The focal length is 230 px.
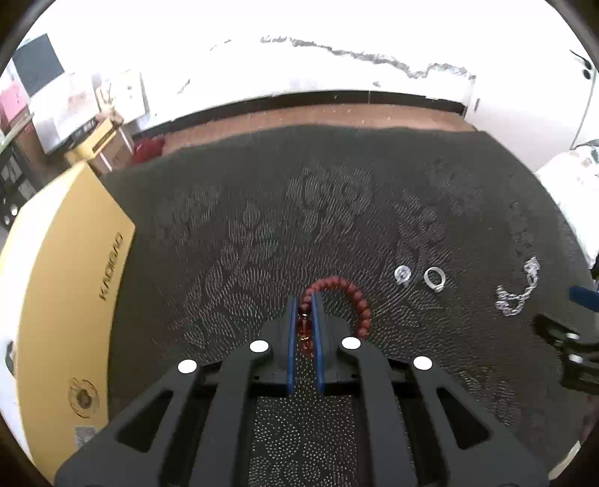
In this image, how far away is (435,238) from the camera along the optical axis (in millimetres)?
195

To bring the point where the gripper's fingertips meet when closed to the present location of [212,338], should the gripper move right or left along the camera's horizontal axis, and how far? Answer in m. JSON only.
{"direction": "left", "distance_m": 0.068}

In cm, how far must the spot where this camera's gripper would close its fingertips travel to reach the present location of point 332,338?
4.7

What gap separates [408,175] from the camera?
0.799 feet

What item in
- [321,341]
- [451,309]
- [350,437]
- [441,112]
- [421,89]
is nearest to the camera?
[321,341]

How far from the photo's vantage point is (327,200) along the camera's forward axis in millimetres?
228

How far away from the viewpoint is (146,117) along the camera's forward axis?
1139 mm

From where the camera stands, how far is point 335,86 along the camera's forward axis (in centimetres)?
118.8

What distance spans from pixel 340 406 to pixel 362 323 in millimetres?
64

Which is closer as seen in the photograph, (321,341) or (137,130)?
(321,341)

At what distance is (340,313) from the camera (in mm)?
165

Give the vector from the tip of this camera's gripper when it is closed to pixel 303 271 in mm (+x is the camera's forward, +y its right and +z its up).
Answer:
(57, 3, 12)

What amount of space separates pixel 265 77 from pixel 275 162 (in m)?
1.24

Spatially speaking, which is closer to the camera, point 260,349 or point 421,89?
point 260,349

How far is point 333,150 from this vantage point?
0.28m

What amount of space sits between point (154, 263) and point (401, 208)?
260 mm

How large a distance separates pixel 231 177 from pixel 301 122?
1.10 metres

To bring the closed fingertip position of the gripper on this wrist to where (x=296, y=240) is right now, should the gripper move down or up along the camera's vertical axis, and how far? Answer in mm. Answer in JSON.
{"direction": "up", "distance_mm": 37}

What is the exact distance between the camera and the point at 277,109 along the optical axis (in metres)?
1.29

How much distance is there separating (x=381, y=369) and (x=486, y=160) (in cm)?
38.8

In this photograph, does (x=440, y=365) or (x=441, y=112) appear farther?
(x=441, y=112)

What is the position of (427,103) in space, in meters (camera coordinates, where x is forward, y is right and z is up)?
(1.245, 0.919, 1.005)

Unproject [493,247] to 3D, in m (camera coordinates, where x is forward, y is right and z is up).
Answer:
(0.183, 0.208, -0.005)

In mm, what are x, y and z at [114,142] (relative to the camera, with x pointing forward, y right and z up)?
(907, -1076, 584)

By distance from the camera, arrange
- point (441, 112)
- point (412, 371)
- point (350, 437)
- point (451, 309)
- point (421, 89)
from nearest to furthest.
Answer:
1. point (412, 371)
2. point (350, 437)
3. point (451, 309)
4. point (421, 89)
5. point (441, 112)

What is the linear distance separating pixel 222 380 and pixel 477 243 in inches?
9.80

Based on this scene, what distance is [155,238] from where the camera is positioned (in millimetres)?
218
